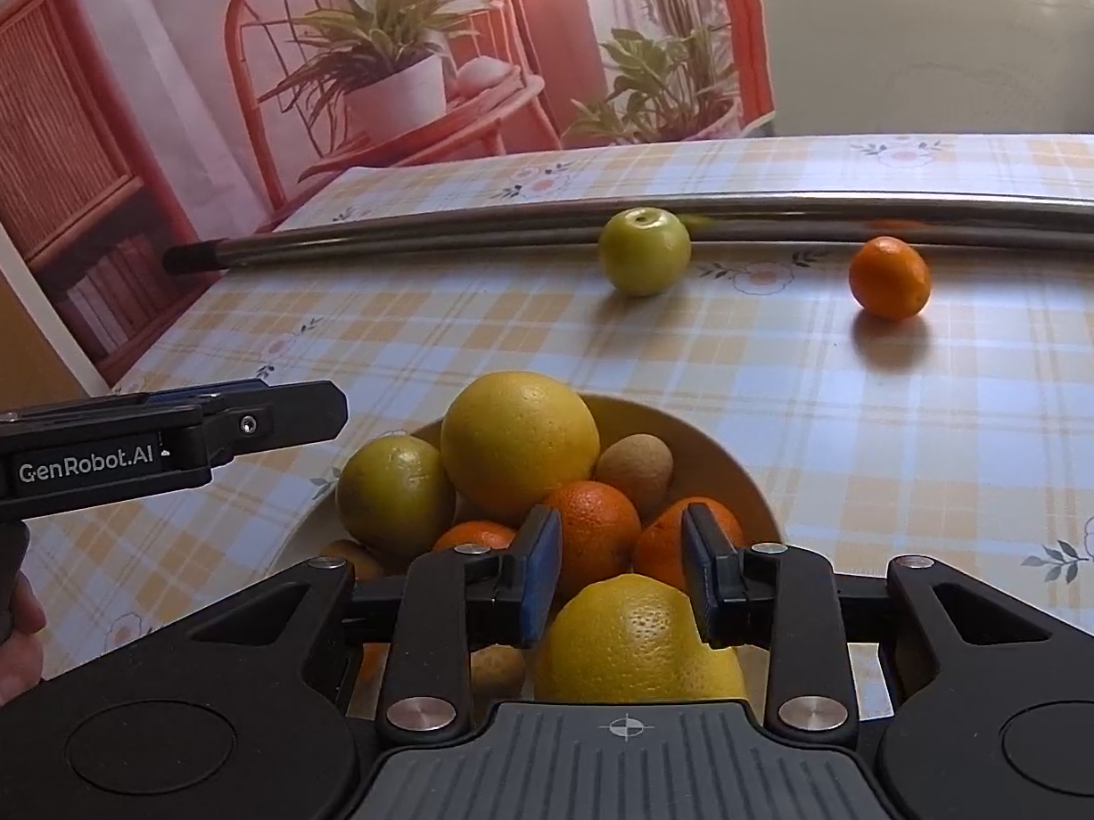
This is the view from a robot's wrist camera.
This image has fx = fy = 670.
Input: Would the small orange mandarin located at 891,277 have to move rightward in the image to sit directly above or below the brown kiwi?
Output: no
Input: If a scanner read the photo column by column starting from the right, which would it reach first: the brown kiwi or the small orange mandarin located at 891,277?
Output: the small orange mandarin
